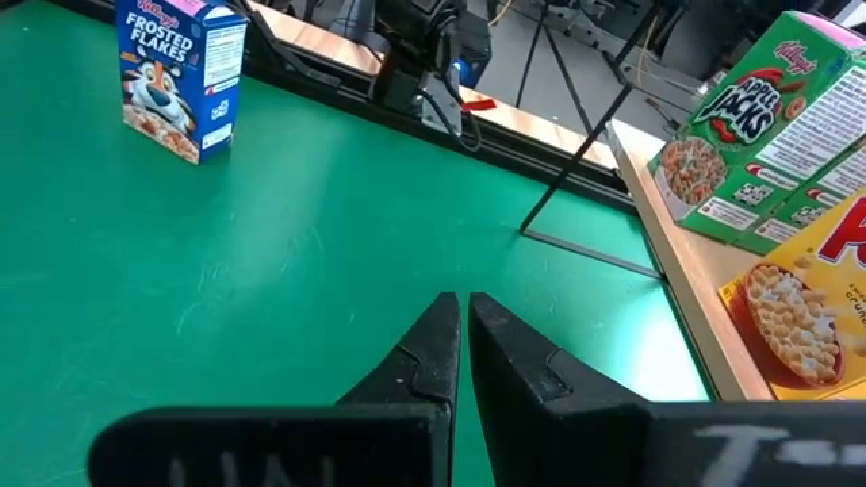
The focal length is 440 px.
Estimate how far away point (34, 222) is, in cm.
27.8
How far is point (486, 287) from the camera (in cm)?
39.5
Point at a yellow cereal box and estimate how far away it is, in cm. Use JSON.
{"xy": [794, 302], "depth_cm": 20.5}
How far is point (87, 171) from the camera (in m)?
0.32
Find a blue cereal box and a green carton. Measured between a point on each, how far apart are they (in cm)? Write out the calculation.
Blue cereal box: at (181, 34), depth: about 29.2 cm
Green carton: at (777, 122), depth: about 23.6 cm
Gap in the image plane: about 36.3 cm
Depth gap = 29.2 - 23.6 = 5.6 cm
Total distance = sqrt(gap in the image plane^2 + depth gap^2) = sqrt(36.3^2 + 5.6^2) = 36.7 cm
